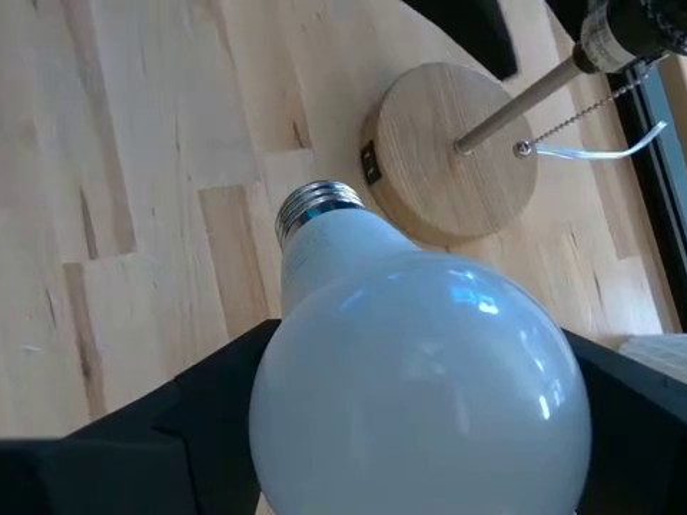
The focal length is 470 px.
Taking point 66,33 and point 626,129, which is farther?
point 626,129

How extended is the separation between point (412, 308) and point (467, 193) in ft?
0.970

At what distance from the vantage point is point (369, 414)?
2.47 inches

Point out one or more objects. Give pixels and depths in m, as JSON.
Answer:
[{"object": "wooden disc stand", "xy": [457, 149], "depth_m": 0.347}, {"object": "lightbulb", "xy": [418, 378], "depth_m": 0.063}]

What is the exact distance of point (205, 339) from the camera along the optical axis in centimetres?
30.7

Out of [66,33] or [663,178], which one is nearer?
[66,33]

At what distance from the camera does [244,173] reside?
1.091ft

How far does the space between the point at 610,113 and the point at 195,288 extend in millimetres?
417

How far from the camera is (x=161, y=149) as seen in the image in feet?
1.047

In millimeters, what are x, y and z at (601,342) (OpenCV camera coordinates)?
(228, 75, 399)

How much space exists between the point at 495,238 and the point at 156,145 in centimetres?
26.9

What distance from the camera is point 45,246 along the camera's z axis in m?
0.289

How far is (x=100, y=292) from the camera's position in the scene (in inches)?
11.58

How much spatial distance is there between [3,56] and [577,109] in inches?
18.05

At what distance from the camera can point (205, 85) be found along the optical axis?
335 millimetres

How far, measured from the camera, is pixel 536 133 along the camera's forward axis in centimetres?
41.5

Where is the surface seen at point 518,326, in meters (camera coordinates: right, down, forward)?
(0.026, 0.010, 0.069)

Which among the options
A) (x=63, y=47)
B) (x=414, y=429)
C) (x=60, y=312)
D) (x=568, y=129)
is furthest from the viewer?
(x=568, y=129)
